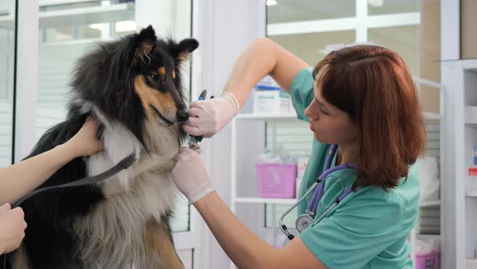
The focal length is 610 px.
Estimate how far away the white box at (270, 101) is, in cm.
352.3
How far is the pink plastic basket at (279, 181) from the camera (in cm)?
345.1
